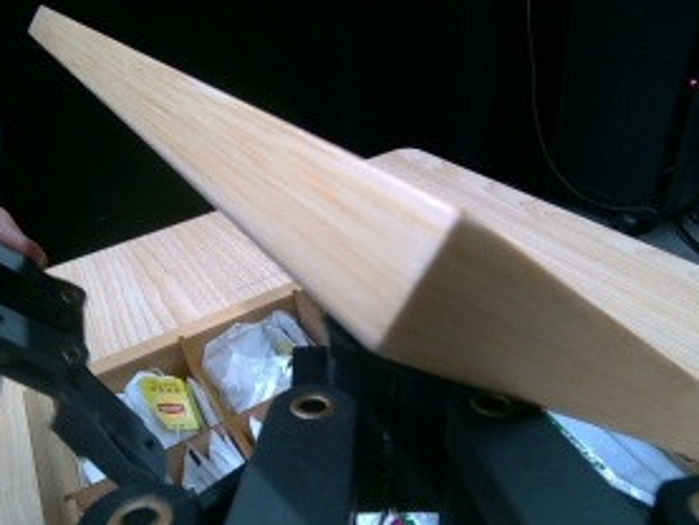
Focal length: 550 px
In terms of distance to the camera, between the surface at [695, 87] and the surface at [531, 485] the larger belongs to the surface at [695, 87].
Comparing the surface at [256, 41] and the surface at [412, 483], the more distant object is the surface at [256, 41].
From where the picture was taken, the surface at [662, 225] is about 1865 mm away.
